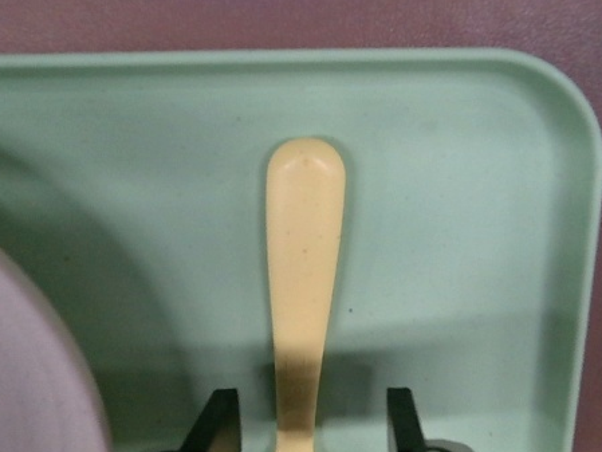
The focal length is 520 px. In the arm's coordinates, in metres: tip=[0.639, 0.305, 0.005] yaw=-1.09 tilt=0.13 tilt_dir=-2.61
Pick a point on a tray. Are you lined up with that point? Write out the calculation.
Tray: pixel (477, 169)
Going straight down, the gripper lands at: (312, 413)
Gap right in the picture ≈ 0.050 m
Gap up in the picture ≈ 0.077 m
Picture right, in the arm's axes = (cos(yaw), sin(yaw)) = (cos(-1.09), sin(-1.09)) = (0.462, -0.887)
Picture up, in the arm's axes = (-sin(yaw), cos(yaw)) = (0.887, 0.462)
Move = gap right × picture right + gap up × picture up = 0.050 × (0.462, -0.887) + 0.077 × (0.887, 0.462) = (0.091, -0.009) m
New position = tip + move = (0.639, 0.305) + (0.091, -0.009) = (0.730, 0.296) m
Length of the move = √(0.091² + (-0.009)²) = 0.091 m
Lined up (within 0.02 m)? 0.091 ≥ 0.02, so no
